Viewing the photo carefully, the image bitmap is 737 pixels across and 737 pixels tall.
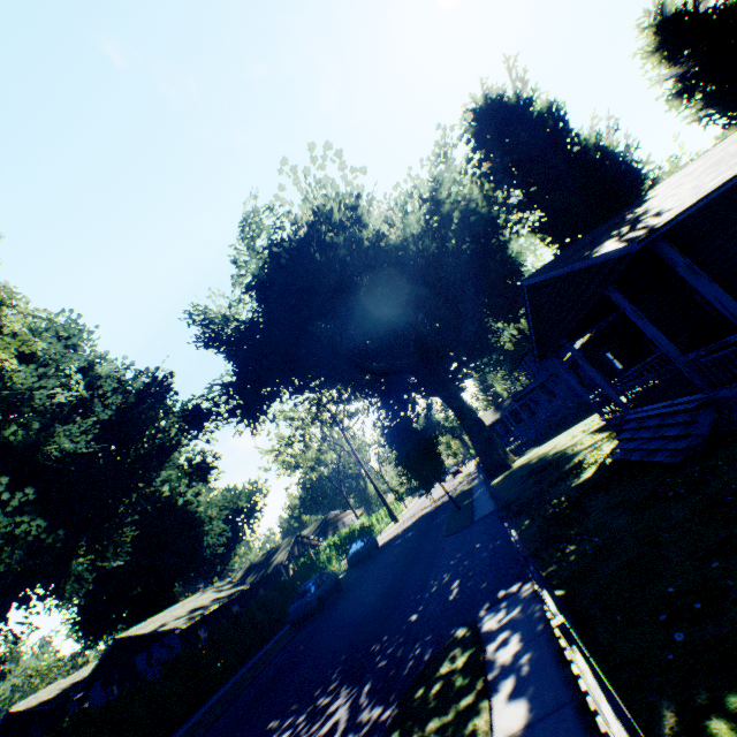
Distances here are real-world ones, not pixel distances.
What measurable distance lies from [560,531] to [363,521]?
43.9m

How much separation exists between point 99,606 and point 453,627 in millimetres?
58181

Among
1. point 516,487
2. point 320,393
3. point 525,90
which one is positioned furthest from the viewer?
point 320,393

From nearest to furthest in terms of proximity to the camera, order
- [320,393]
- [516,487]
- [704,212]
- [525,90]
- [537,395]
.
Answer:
1. [704,212]
2. [516,487]
3. [525,90]
4. [320,393]
5. [537,395]

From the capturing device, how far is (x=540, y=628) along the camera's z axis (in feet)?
19.5

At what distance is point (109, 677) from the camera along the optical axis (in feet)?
104

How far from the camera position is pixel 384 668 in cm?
841

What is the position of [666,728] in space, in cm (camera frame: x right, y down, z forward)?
(276, 334, 342)

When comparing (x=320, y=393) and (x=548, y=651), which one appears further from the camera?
(x=320, y=393)

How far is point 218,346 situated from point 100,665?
98.2 feet

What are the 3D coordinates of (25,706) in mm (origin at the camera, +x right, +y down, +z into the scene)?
(-42737, 42162, 45969)

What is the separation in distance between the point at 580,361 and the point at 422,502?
4888cm

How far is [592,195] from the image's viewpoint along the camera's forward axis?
61.9ft

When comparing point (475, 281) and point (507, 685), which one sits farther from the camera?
point (475, 281)

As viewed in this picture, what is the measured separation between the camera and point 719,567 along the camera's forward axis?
195 inches

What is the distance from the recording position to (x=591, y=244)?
10.2m

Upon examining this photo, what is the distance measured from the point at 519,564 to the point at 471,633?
8.99ft

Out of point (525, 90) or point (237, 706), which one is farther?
point (525, 90)

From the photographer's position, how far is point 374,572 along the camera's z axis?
22000 millimetres

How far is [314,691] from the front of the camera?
383 inches

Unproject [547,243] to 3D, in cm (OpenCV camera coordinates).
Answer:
(1106, -772, 2277)

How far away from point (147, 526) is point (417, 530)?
3483 cm

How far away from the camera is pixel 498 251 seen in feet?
77.3
